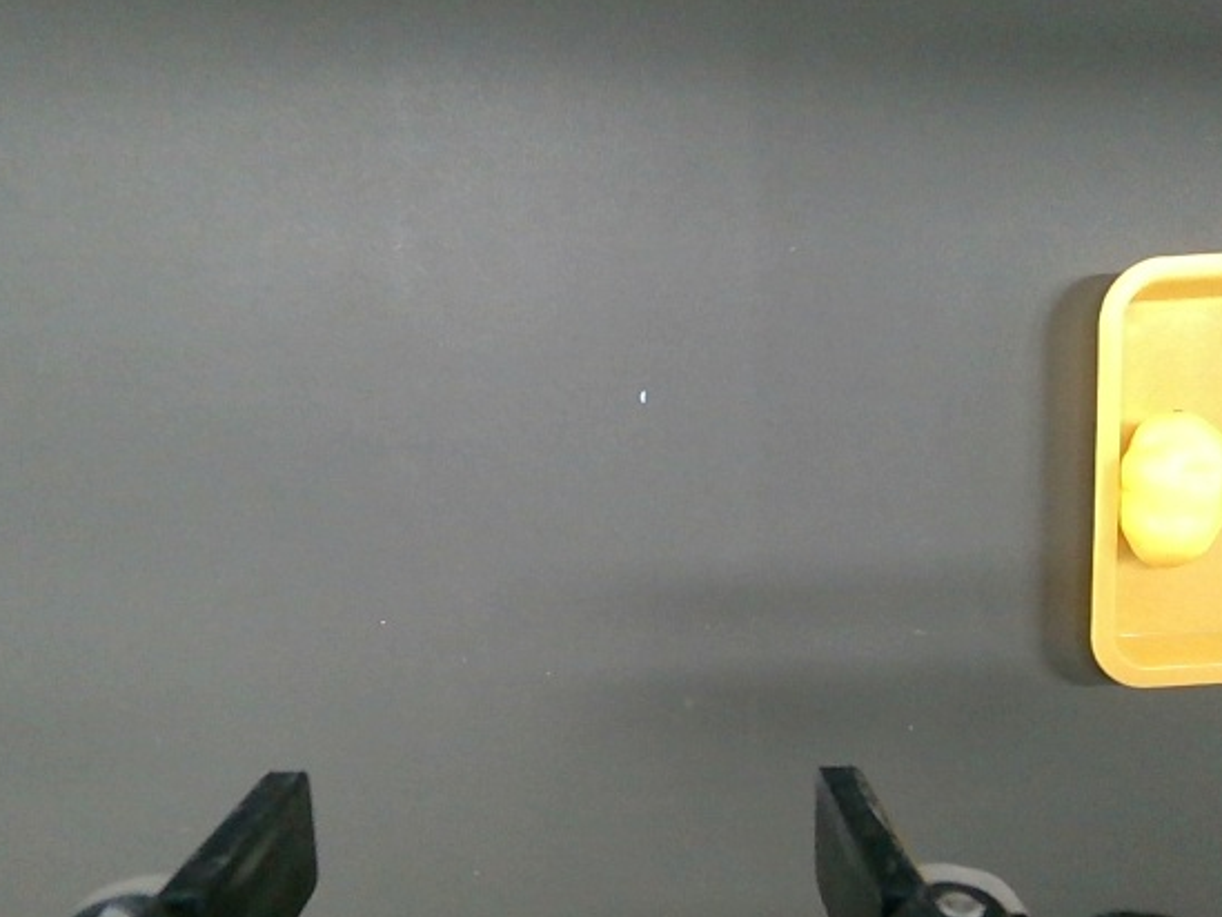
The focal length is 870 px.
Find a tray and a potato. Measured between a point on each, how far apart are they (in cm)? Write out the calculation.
Tray: pixel (1214, 659), depth: about 53.4 cm
Potato: pixel (1176, 486), depth: about 48.4 cm
Difference in the image plane: about 12.2 cm
Depth difference = 53.4 - 48.4 = 5.0 cm
Distance = sqrt(difference in the image plane^2 + depth difference^2) = sqrt(12.2^2 + 5.0^2) = 13.2 cm
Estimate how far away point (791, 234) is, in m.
0.520
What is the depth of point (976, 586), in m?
0.553
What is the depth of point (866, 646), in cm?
55.8
